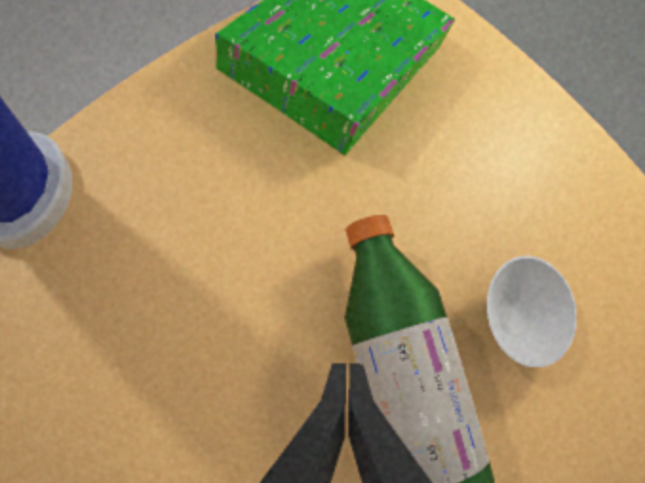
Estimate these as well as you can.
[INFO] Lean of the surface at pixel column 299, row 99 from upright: 1°
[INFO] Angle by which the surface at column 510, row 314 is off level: 1°
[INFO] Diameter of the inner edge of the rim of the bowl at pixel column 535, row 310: 8 cm
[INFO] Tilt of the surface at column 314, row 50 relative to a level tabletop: 0°
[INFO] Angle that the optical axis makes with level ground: 68°
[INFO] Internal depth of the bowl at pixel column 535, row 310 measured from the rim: 3 cm
